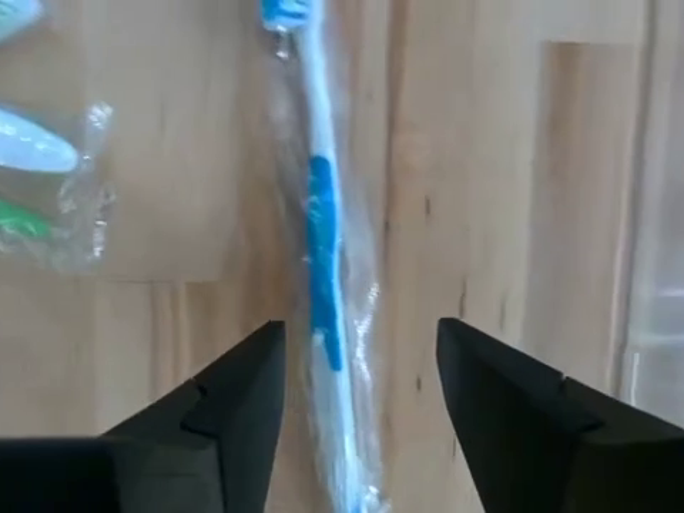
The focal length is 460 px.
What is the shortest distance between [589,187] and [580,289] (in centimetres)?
3.3

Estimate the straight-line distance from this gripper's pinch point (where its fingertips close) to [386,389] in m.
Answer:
0.044

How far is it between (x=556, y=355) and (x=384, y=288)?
6.2 cm

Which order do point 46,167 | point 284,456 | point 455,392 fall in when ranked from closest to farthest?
point 455,392 → point 46,167 → point 284,456

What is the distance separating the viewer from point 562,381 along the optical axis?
7.4 centimetres

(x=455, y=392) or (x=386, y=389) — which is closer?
(x=455, y=392)

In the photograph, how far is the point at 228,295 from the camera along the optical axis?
0.137m

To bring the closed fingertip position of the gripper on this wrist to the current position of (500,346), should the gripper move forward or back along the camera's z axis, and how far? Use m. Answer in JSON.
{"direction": "back", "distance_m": 0.021}

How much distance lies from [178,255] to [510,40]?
118 millimetres

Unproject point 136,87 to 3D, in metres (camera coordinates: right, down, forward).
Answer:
(-0.058, -0.048, 0.128)

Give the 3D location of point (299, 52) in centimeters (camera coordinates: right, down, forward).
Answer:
(-1.2, -5.9, 13.3)

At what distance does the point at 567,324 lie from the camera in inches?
5.98

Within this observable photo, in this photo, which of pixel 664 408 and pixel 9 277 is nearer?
pixel 9 277

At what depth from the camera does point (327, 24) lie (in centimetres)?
13.3

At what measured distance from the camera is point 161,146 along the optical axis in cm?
13.1

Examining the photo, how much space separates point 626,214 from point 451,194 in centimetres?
5.8

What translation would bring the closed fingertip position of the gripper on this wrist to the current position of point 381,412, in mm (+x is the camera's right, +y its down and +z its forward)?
(6, 31, 37)

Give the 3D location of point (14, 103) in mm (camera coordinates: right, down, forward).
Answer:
(-91, -42, 123)

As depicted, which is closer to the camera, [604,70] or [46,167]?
[46,167]

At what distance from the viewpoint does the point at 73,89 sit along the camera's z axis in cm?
12.5

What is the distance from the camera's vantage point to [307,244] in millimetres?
138

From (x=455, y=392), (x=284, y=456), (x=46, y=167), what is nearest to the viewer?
(x=455, y=392)

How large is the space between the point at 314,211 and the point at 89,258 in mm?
67

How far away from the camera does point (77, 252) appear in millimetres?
130

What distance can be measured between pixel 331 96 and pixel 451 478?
0.417ft

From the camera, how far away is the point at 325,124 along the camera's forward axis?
0.136 meters

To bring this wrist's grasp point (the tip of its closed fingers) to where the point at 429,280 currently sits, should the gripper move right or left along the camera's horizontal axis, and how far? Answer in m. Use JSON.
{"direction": "right", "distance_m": 0.020}
